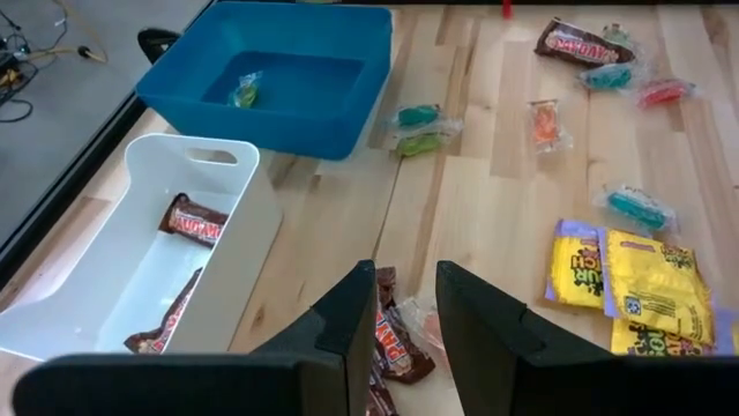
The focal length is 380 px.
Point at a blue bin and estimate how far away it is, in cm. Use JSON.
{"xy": [316, 45], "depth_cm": 49.2}
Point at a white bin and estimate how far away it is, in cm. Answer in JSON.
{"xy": [111, 301], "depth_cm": 33.3}
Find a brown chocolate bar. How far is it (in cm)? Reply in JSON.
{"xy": [144, 342], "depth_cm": 28.7}
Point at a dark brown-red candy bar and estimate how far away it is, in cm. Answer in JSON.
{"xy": [568, 44], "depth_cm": 41.8}
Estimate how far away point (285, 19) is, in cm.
47.8
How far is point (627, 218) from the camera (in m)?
0.316
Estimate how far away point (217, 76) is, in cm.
50.7
